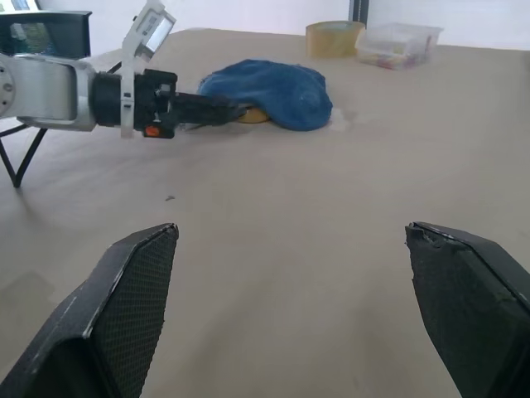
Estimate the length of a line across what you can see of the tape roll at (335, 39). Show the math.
Real size ~ 9.8 cm
Edges: (305, 39), (356, 39)
Apparent size = 356 - 305 = 51 px
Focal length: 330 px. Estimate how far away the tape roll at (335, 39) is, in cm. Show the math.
Distance from the camera = focal length * real size / apparent size = 330 * 9.8 / 51 = 63.4 cm
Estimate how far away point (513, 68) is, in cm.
49.0
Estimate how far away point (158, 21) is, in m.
0.302
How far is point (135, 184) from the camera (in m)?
0.308
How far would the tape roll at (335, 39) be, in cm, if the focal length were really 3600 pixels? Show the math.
Distance from the camera = focal length * real size / apparent size = 3600 * 9.8 / 51 = 691.8 cm
